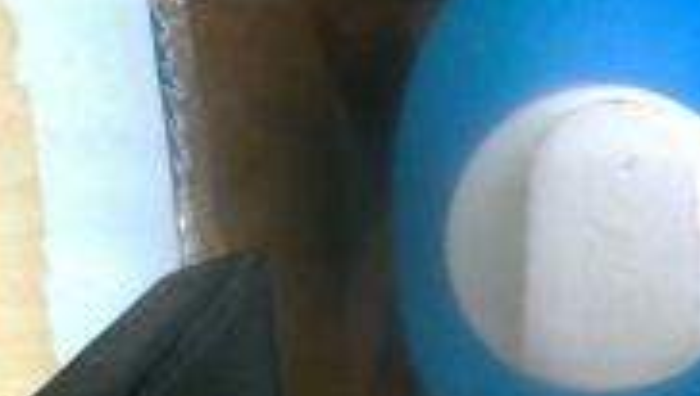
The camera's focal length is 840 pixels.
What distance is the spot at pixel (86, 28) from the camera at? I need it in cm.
30.3 cm
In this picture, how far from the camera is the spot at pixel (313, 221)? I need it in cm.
16.5 cm
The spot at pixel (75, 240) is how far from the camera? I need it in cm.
32.3 cm
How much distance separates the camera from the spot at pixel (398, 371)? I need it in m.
0.229 m
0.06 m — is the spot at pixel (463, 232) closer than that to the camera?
no
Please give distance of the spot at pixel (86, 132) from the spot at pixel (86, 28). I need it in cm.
3.5 cm
